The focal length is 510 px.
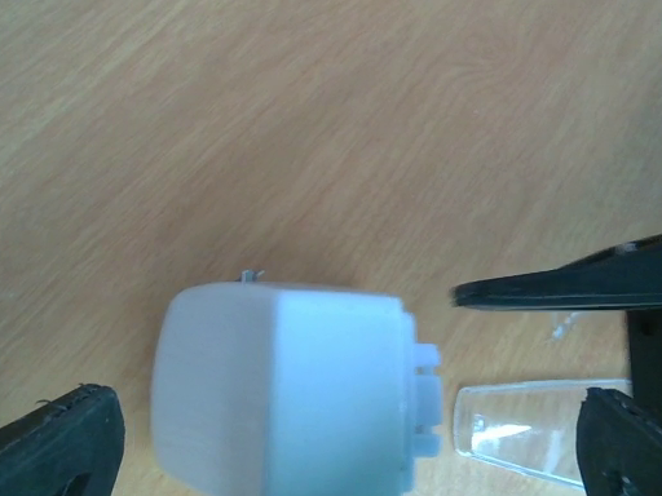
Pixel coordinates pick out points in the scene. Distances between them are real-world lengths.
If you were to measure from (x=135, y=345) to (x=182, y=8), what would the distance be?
208mm

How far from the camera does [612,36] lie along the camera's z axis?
15.06 inches

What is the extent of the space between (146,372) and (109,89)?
164 millimetres

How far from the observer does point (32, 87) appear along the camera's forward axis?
288mm

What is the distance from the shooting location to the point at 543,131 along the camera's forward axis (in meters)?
0.35

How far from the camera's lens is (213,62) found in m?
0.31

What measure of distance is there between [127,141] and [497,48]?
0.26m

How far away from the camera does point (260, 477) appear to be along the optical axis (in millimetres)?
87

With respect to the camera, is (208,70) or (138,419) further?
(208,70)

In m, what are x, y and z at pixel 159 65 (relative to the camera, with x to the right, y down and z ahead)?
(-0.104, -0.111, 0.306)

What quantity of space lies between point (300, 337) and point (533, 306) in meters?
0.07

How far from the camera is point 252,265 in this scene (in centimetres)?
28.9

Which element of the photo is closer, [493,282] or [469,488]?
[493,282]

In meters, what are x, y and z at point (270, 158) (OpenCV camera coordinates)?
(-0.036, -0.054, 0.306)

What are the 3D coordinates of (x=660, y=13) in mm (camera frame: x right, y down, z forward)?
(270, -192, 398)

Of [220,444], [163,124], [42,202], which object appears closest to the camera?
[220,444]

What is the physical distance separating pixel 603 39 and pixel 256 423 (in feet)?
1.36

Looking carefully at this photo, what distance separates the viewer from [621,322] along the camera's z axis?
1.072 feet

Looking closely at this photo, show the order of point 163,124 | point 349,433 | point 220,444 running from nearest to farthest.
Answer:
point 349,433, point 220,444, point 163,124

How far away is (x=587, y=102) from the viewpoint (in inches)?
14.27

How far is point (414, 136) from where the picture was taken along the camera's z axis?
32.8 cm

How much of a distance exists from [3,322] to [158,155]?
0.12 m

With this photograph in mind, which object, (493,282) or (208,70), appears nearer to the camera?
(493,282)
